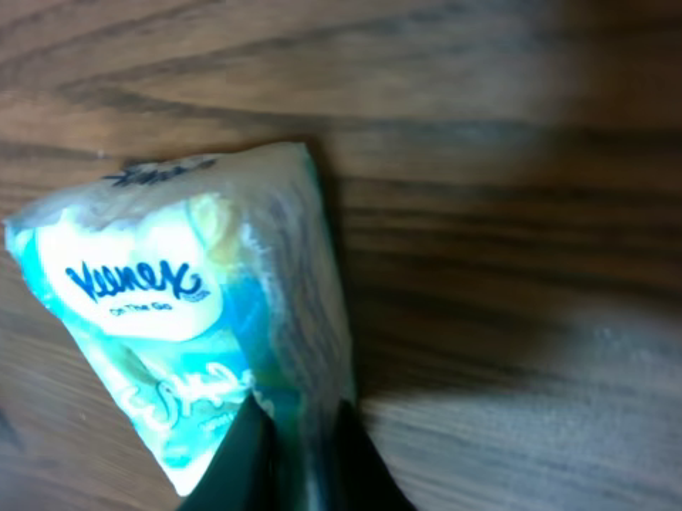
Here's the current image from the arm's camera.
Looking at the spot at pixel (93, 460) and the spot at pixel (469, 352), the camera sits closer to the spot at pixel (469, 352).
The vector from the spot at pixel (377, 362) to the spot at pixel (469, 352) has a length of 2 centimeters.
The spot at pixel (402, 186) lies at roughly 8 centimeters from the camera.
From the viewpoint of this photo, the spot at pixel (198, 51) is 8 centimeters away.
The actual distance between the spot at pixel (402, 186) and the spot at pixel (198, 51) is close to 4 centimeters.
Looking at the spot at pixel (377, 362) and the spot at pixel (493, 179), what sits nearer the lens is the spot at pixel (493, 179).
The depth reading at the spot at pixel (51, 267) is 8 centimeters.
